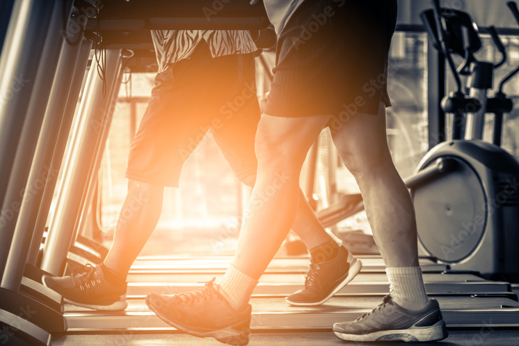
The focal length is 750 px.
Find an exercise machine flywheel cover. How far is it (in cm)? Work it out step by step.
Location: (451, 214)
Edge pixels: (446, 261), (458, 158)
Span in the image = √((458 - 446)² + (261 - 158)²) = 104 px
Physical span ≈ 47.4 cm
Depth = focal length · physical span / span in the image = 750 · 47.4 / 104 = 341.8 cm
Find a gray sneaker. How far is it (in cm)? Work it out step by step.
Location: (394, 324)
Edge pixels: (333, 328), (443, 321)
Span in the image = √((443 - 333)² + (328 - 321)²) = 110 px
Physical span ≈ 27.7 cm
Depth = focal length · physical span / span in the image = 750 · 27.7 / 110 = 188.9 cm
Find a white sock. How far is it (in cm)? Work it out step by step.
Location: (236, 287)
Edge pixels: (229, 265), (243, 308)
Span in the image = √((243 - 229)² + (308 - 265)²) = 45 px
Physical span ≈ 10.9 cm
Depth = focal length · physical span / span in the image = 750 · 10.9 / 45 = 181.7 cm
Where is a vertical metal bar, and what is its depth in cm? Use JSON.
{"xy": [44, 157], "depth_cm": 225.4}
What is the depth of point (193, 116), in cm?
220.6
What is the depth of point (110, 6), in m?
2.054
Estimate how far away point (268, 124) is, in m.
1.774
